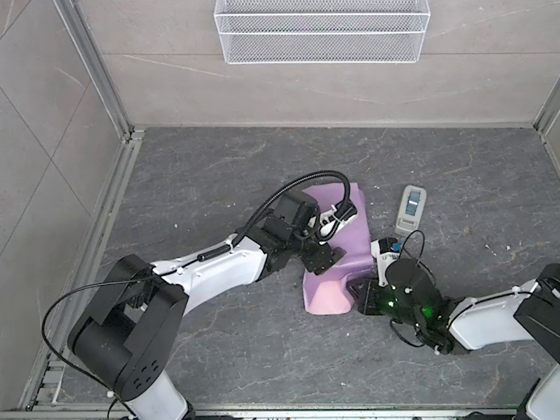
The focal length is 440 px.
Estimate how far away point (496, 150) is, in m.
1.18
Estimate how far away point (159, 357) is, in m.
0.48
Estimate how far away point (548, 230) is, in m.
1.03
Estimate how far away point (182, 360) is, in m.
0.84
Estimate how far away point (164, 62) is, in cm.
110.1
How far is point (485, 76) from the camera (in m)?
1.14
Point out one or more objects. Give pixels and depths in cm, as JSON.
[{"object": "white wire mesh basket", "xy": [390, 27], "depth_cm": 90.1}, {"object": "white tape dispenser", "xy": [410, 210], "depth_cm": 100.9}]
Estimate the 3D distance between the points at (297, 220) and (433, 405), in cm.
43.1
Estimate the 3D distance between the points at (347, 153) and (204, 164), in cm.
37.6
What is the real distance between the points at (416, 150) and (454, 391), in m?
0.59
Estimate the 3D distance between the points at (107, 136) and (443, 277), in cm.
93.4
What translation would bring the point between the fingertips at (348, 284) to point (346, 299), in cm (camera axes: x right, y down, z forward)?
-0.6, 2.9, -1.0
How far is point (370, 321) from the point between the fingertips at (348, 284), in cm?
8.5
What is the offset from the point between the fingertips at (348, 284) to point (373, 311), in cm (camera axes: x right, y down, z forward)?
3.8, 2.5, -9.6
